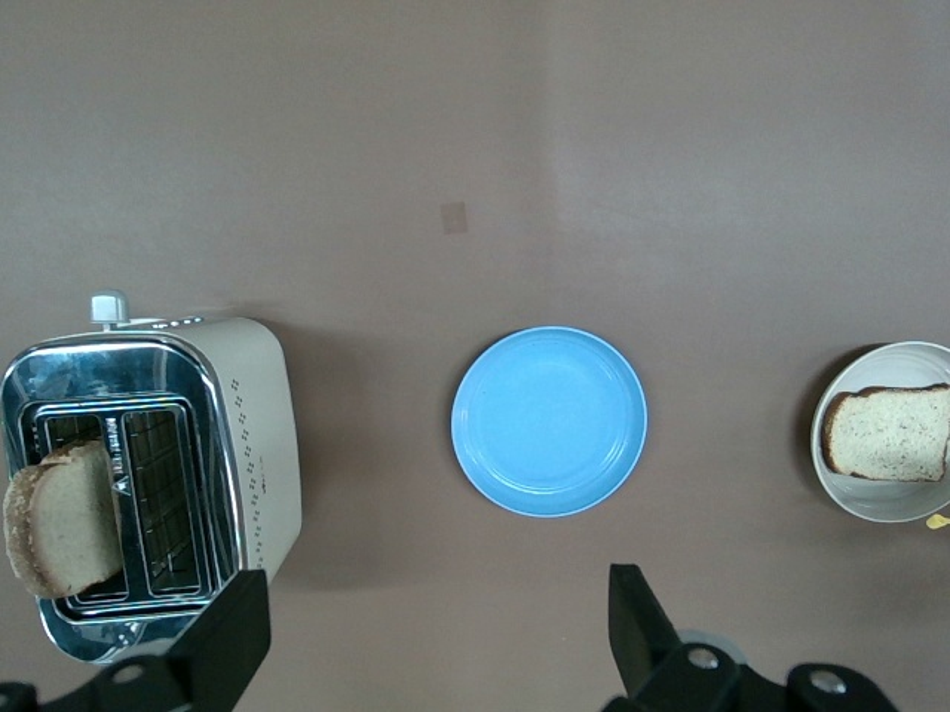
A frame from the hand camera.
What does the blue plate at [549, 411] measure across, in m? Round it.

I'd say 0.20 m.

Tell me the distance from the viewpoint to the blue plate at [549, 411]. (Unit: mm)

It's 593 mm away.

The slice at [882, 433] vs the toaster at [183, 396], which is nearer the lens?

The toaster is closest.

